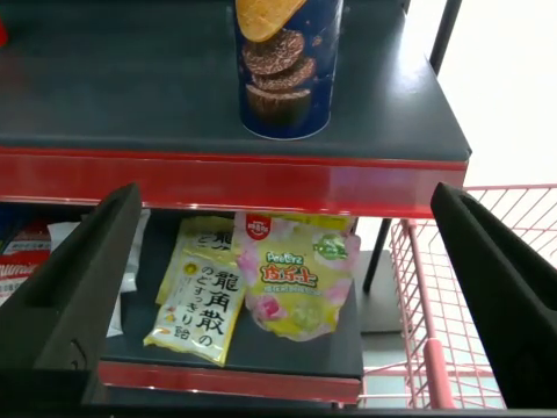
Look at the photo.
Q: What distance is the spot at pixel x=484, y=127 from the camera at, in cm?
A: about 192.1 cm
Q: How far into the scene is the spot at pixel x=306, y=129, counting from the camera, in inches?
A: about 10.1 in
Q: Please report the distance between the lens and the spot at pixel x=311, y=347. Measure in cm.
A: about 59.0 cm
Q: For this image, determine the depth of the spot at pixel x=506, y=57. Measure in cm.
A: about 228.5 cm
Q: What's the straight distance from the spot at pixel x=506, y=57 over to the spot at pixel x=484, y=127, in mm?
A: about 681 mm
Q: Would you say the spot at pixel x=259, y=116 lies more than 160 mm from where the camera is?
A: yes
